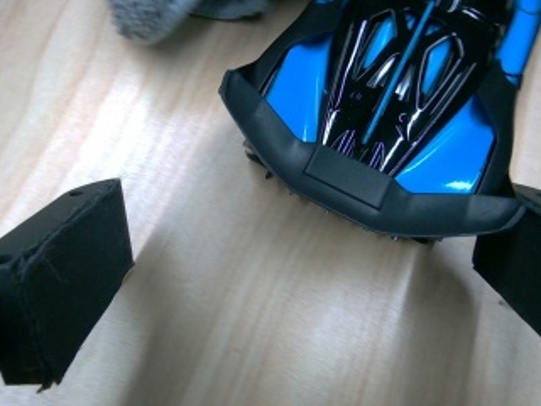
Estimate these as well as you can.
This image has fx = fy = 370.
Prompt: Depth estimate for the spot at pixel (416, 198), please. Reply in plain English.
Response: It's 7 centimeters away.

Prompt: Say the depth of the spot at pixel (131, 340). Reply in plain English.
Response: Depth: 9 centimeters.

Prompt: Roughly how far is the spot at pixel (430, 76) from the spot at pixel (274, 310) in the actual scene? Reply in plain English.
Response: Somewhere around 7 centimeters.

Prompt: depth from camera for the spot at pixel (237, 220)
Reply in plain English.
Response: The depth is 11 centimeters.

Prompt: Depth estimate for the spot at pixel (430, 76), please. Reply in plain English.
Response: Maybe 8 centimeters.

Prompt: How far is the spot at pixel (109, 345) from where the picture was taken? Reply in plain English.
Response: That's 9 centimeters.

